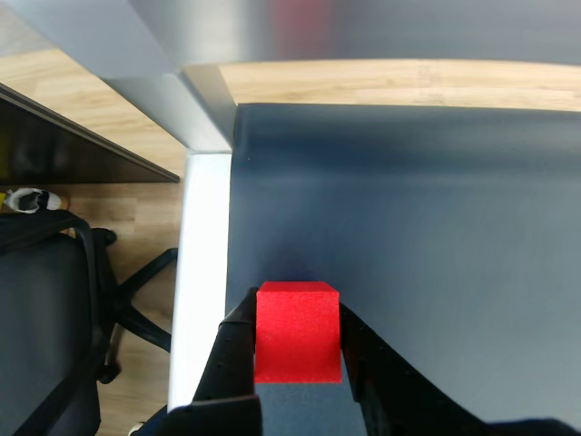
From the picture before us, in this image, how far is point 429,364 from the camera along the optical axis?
18.2 cm

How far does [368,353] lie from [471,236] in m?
0.123

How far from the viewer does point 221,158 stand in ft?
0.658

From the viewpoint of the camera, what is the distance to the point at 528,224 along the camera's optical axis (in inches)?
7.33

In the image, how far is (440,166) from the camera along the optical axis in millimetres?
192

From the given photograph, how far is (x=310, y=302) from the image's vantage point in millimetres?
121

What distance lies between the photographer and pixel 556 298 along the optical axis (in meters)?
0.182

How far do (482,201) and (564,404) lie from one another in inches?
4.99

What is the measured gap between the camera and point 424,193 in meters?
0.191

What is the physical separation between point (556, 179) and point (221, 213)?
0.203m

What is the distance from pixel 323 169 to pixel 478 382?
0.502ft

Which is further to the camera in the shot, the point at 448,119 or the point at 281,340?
the point at 448,119

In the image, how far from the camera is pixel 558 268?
0.183 meters

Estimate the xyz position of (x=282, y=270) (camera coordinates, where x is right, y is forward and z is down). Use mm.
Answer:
(-4, 189, 29)

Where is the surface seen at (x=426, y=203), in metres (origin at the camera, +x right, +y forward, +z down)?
(0.083, 0.190, -0.011)

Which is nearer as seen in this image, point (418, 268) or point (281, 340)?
point (281, 340)

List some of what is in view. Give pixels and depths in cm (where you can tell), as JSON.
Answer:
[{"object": "office chair", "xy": [54, 309]}, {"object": "red cube", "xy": [297, 331], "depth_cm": 11.9}]
